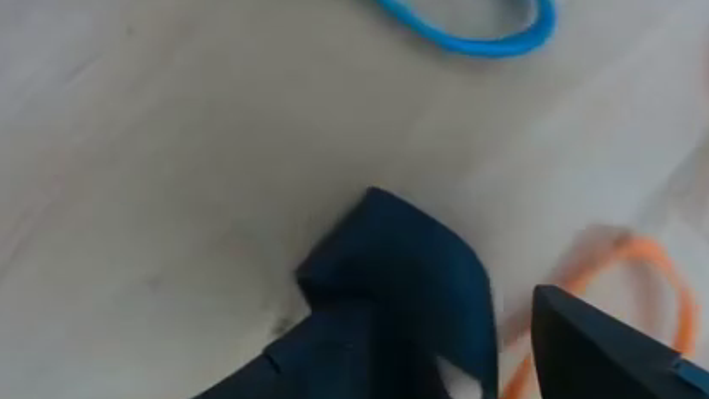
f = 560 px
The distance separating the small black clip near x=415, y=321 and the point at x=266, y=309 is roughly one inch.
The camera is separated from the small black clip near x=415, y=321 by four inches.
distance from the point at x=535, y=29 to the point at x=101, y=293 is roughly four inches
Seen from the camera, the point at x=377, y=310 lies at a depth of four inches.
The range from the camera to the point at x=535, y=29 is four inches.
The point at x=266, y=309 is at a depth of four inches.
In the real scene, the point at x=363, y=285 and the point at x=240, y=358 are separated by one inch, point to point.
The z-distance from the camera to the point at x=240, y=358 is four inches.
